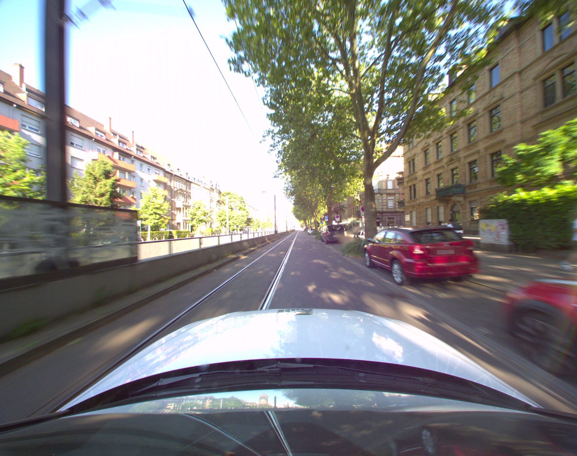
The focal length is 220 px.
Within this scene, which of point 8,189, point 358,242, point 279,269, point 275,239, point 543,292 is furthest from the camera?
point 275,239

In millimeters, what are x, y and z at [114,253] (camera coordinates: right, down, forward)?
(-3523, 516, 4275)

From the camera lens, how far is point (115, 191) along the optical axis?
2974 cm

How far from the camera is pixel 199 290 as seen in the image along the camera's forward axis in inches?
247

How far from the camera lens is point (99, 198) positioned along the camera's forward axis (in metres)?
26.1

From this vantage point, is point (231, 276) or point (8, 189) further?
point (8, 189)

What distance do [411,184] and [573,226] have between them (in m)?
27.1

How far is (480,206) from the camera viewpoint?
1110 centimetres

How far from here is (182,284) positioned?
6.56 metres

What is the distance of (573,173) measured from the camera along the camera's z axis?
8.31m

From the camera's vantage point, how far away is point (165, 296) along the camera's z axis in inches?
212

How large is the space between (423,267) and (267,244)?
18165mm

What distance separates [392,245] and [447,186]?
65.0 ft

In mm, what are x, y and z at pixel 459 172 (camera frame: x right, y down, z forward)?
(16276, -5175, 21061)

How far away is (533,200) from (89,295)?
559 inches

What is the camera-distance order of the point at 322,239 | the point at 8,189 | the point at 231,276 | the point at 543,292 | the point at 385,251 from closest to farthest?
the point at 543,292 < the point at 385,251 < the point at 231,276 < the point at 8,189 < the point at 322,239

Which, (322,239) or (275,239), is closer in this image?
(322,239)

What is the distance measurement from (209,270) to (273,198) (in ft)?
90.4

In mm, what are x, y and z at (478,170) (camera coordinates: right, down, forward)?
(16207, -4796, 18812)

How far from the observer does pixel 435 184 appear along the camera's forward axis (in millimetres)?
24917

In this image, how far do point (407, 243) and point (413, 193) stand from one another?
2871 centimetres

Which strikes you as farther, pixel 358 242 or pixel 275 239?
pixel 275 239

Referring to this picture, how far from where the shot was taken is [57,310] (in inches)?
130
